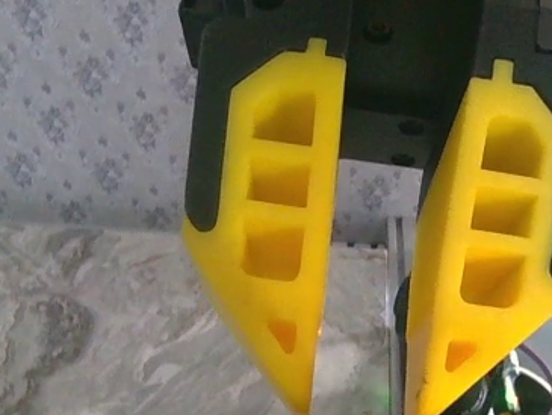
(1) the spot at pixel column 65, row 174 further from lens than the spot at pixel column 359, row 5
Solution: Yes
(2) Nearer to camera: the spot at pixel column 530, row 385, or the spot at pixel column 428, row 3?
Solution: The spot at pixel column 428, row 3 is closer.
(3) I'm checking: the spot at pixel column 460, row 268 further than 9 inches from the camera?
Solution: No
